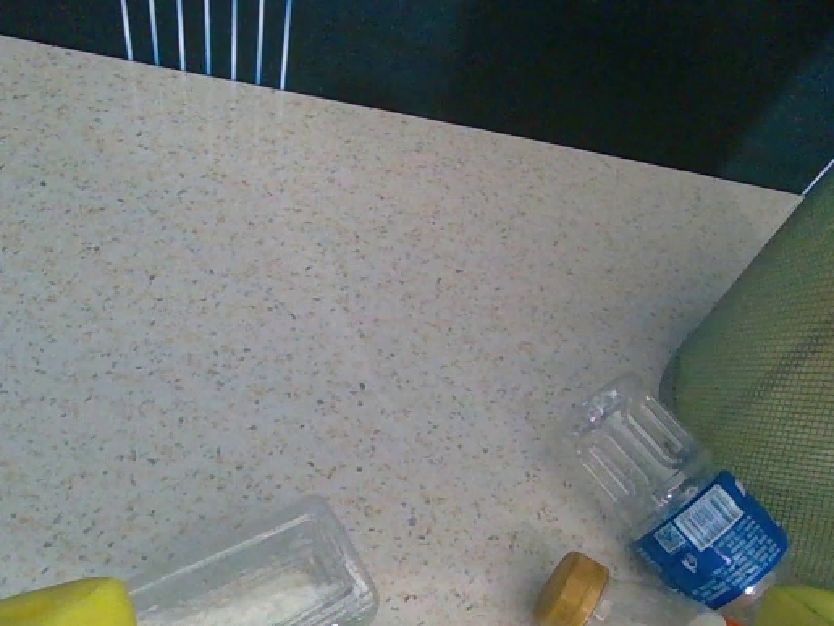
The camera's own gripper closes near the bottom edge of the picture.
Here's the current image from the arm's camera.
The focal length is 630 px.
[request] In the approach direction, what's the distance between the fingertips and the gold cap at (571, 594) in cm? Digits only.
[reply] 14.2
[request] Give the lateral move that would center the gripper on the gold cap at (571, 594). [cm] Digits only. Positive means right.
[reply] 5.8
